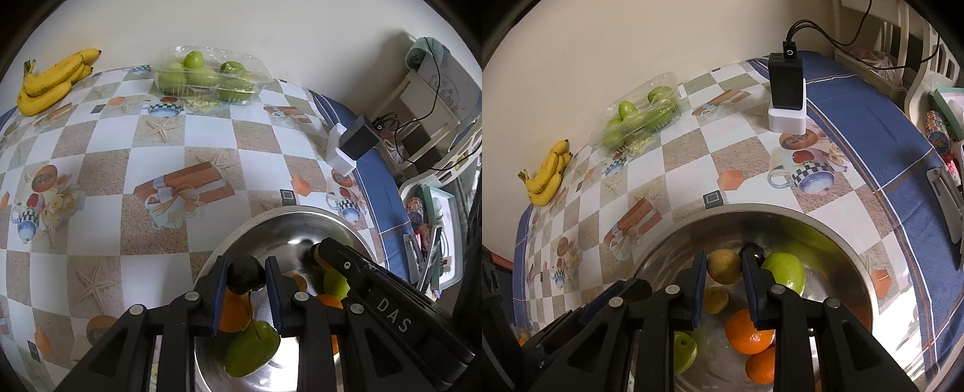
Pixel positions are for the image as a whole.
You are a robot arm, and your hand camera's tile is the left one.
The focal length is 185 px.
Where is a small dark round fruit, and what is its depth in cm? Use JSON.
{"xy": [245, 277], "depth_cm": 11.0}
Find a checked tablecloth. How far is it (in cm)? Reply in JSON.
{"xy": [151, 151], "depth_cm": 18.3}
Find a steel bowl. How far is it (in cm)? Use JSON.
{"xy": [256, 223], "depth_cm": 15.3}
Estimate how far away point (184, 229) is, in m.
0.164
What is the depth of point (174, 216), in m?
0.166
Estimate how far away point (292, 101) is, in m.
0.328
